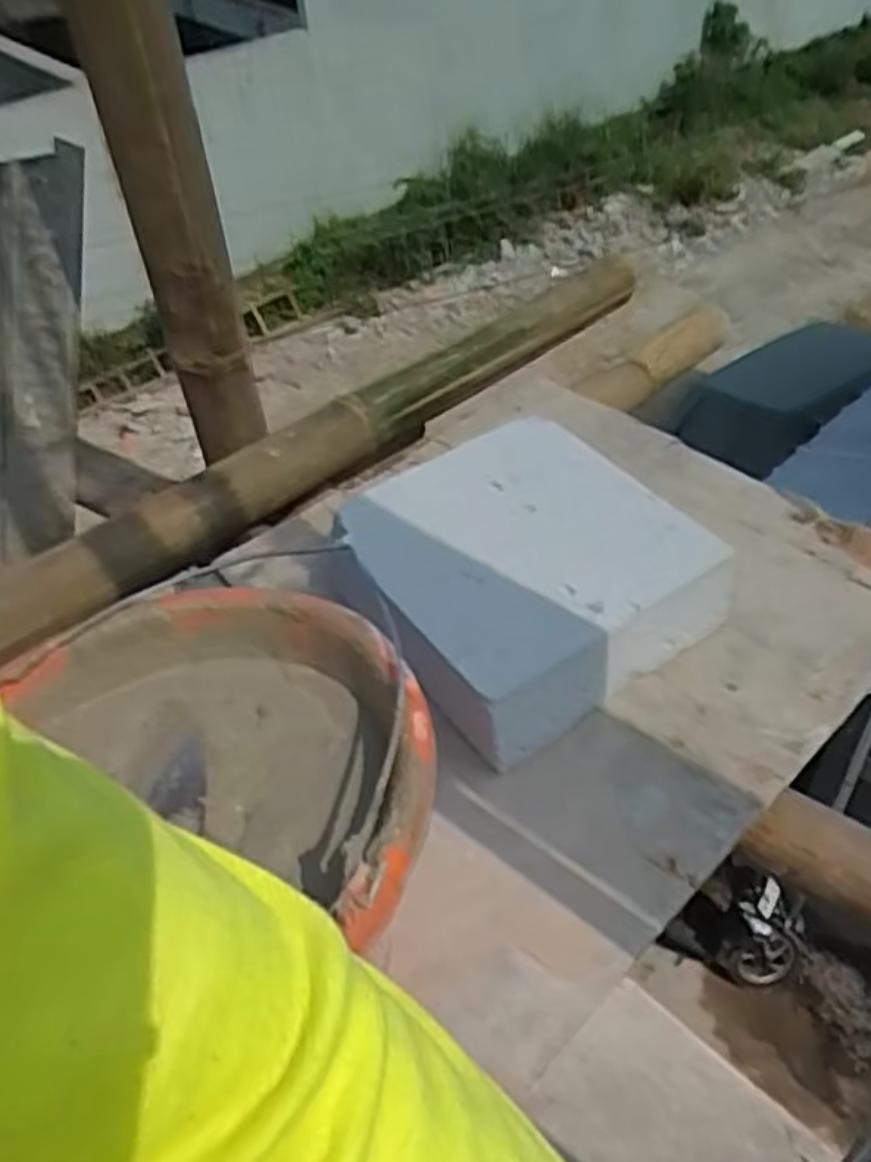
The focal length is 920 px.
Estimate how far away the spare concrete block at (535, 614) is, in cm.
63.2
